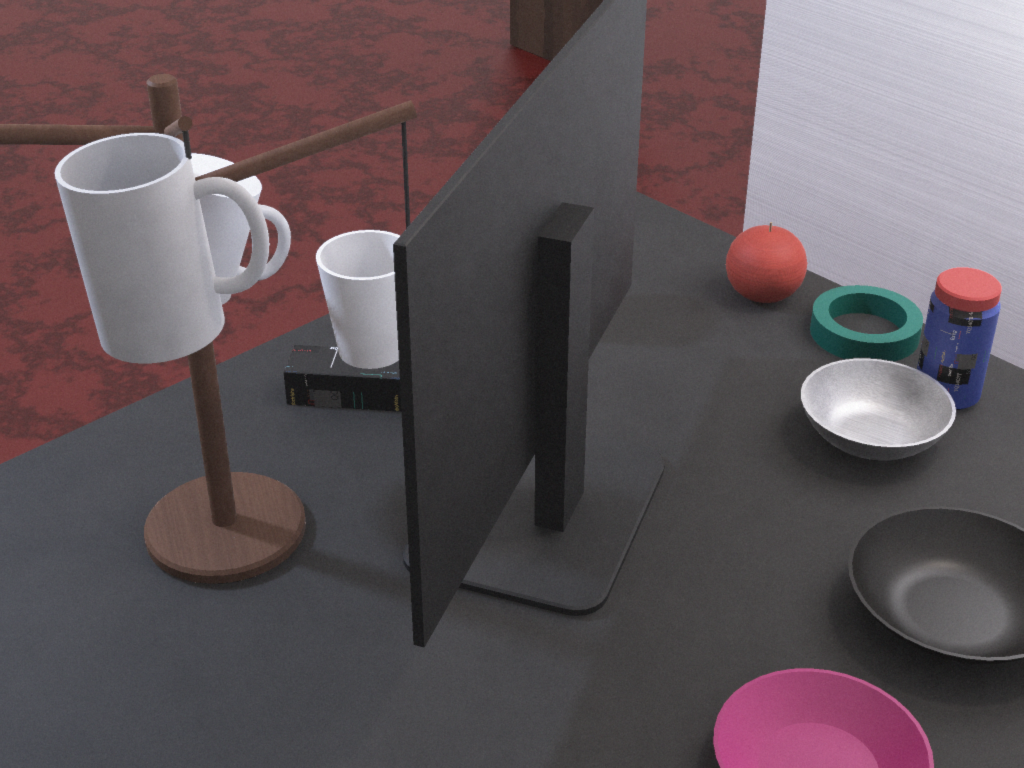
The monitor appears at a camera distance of 108.5 centimeters.
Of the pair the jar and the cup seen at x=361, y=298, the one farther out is the jar.
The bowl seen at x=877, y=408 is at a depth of 135.2 centimeters.
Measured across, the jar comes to 5.9 centimeters.
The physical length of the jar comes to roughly 11.1 centimeters.
